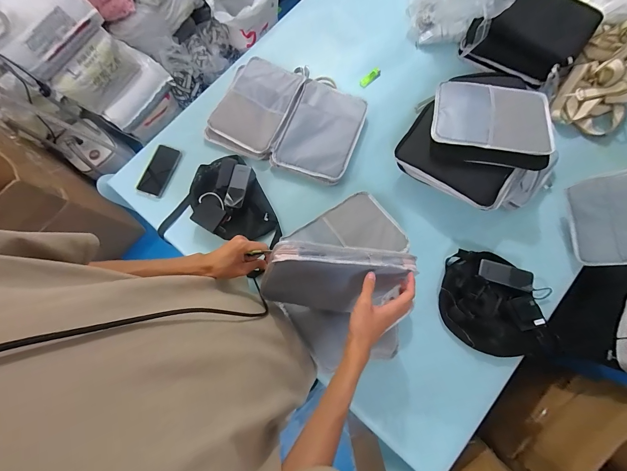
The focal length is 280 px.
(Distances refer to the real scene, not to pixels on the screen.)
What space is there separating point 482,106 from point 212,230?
804 millimetres

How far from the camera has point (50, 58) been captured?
41.30 inches

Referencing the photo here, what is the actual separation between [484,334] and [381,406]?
33.0 centimetres

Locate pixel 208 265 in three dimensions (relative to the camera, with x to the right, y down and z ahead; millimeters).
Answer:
(-201, 57, 527)

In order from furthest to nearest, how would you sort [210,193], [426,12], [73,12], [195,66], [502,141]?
[195,66], [73,12], [426,12], [210,193], [502,141]

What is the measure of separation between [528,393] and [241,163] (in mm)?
1307

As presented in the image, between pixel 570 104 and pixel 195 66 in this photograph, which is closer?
pixel 570 104

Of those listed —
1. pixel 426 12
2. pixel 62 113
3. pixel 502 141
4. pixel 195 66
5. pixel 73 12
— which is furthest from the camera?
pixel 195 66

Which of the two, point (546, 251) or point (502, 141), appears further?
point (546, 251)

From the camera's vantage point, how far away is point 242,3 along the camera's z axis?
1.483 metres

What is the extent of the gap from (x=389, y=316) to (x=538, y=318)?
1.616 ft

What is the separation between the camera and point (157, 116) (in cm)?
153.4

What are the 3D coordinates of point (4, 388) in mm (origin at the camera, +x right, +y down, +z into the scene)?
(-198, 98, 177)

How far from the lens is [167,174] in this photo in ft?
2.739

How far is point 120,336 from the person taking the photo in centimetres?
25.8

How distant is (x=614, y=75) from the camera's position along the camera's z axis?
2.632 feet

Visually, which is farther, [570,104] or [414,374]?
[570,104]

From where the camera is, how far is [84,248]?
38.1cm

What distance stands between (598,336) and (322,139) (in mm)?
1200

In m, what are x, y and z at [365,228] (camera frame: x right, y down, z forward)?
(0.140, -0.020, 0.738)

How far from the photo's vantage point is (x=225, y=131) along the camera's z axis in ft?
2.751

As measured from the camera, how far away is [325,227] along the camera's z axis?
75.5cm

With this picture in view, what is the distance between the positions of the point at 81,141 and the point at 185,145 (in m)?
0.901
